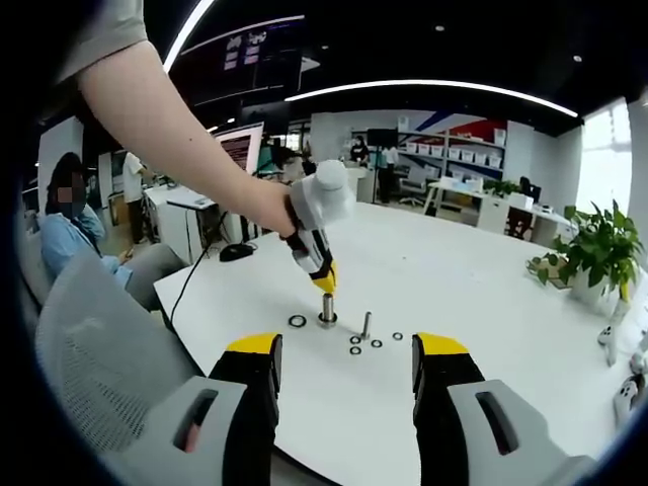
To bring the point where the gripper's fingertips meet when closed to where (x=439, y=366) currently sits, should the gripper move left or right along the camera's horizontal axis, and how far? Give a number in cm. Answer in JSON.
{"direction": "right", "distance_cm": 2.9}

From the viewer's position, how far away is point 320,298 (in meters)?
0.45

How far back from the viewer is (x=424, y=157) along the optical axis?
16.013ft

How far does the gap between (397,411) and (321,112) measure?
694.1 cm

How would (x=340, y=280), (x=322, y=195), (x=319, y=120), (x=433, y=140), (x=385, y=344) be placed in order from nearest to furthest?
1. (x=322, y=195)
2. (x=385, y=344)
3. (x=340, y=280)
4. (x=433, y=140)
5. (x=319, y=120)

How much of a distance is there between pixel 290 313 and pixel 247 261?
0.27 metres

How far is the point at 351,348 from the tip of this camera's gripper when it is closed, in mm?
236

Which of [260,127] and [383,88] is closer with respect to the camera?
[260,127]

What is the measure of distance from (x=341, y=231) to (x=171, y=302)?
65.3 cm

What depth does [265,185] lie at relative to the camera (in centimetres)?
24.6

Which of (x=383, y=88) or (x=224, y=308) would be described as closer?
(x=224, y=308)

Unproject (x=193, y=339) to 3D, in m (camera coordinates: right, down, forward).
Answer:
(-0.274, 0.183, 0.293)

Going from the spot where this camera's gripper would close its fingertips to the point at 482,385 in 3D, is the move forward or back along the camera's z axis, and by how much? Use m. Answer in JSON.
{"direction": "back", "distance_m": 0.078}

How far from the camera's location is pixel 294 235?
27.1 cm

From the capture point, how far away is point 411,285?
1.676 ft

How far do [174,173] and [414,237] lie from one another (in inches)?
31.70

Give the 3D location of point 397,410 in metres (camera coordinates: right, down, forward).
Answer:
(0.076, 0.232, 0.215)

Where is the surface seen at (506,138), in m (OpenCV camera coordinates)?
(3.947, -2.457, 3.522)

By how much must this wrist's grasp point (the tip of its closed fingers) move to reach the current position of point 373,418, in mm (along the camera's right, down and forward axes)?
(30, 178, 78)

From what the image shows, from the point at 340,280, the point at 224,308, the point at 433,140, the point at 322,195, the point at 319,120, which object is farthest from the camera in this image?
the point at 319,120

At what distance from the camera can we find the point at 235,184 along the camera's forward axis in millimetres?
219

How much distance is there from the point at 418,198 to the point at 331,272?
4.90 m

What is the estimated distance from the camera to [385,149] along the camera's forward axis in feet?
12.96

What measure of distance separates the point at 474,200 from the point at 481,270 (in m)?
4.59

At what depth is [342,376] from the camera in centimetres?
27.4

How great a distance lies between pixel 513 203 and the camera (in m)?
2.24
